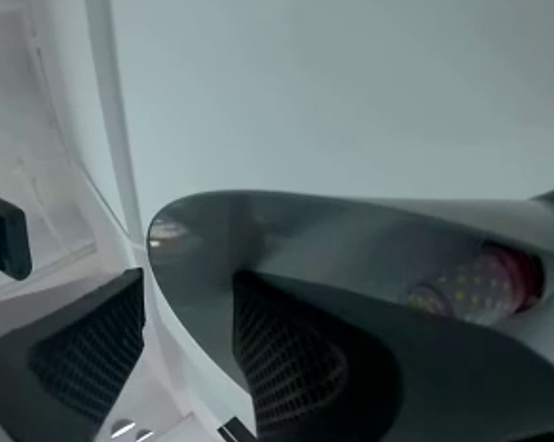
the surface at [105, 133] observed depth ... 76.1 cm
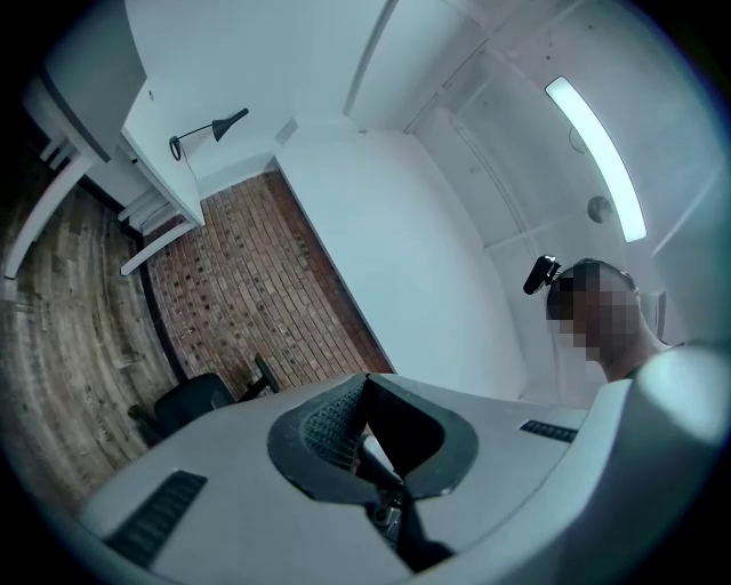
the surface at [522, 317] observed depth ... 157.7 cm
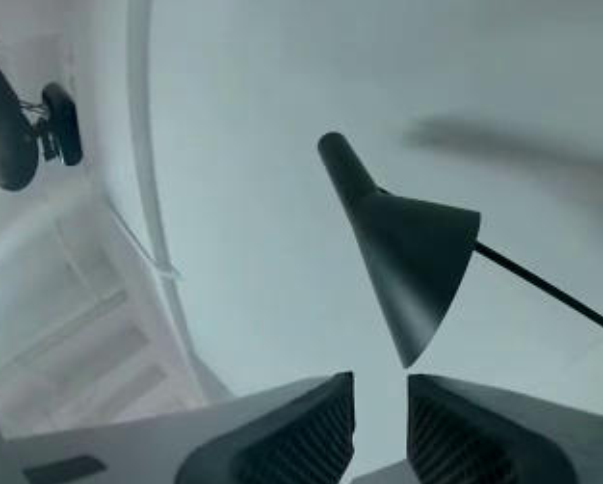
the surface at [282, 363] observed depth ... 102.8 cm
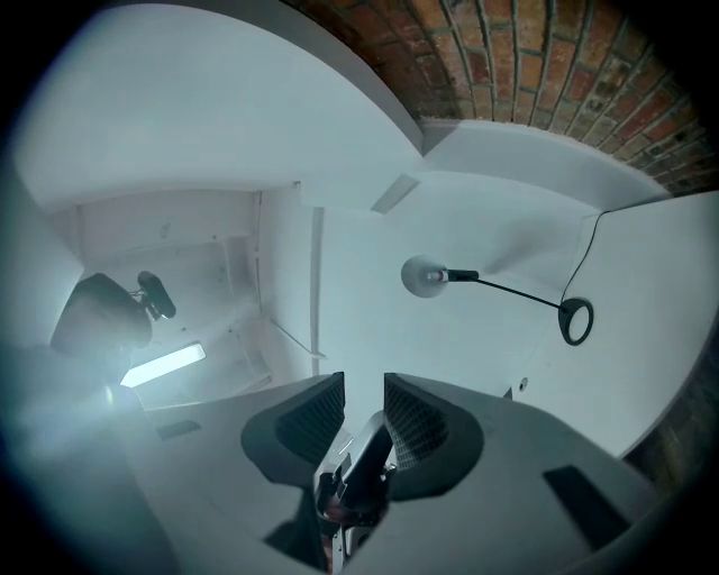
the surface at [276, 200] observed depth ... 120.7 cm
